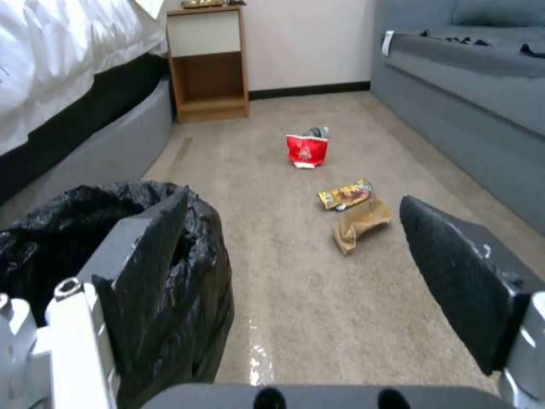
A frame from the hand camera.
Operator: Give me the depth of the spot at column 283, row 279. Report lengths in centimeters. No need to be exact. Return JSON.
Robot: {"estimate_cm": 66}
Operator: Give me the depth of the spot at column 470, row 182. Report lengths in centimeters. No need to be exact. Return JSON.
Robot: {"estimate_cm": 92}
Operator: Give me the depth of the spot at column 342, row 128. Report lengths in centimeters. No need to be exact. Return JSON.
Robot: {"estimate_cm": 137}
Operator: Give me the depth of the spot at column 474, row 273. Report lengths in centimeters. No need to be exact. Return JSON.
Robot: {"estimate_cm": 8}
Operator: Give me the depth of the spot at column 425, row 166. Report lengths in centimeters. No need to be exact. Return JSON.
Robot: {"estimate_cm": 103}
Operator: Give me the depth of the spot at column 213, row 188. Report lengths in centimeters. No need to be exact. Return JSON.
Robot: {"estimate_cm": 99}
